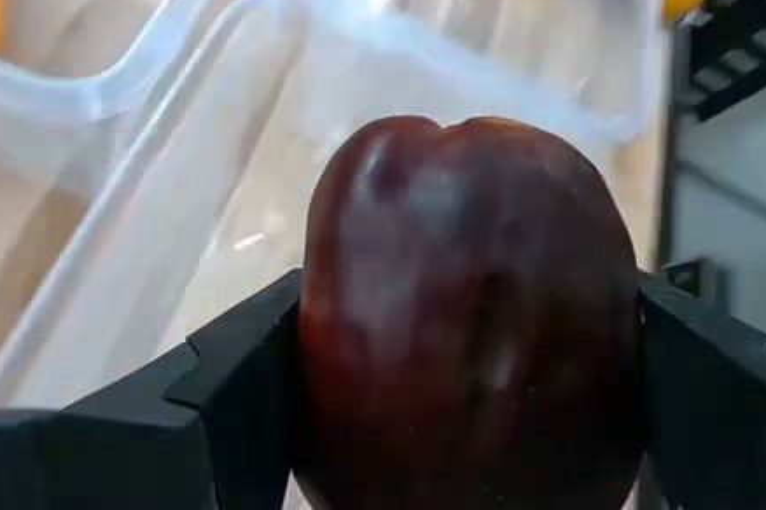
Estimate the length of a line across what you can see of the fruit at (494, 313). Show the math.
Real size ≈ 5.2 cm
Opposite edges: (299, 313), (637, 313)
Apparent size = 637 - 299 = 338 px
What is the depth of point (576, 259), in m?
0.086
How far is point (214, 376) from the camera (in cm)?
6.6
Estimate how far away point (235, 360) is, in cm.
6.9
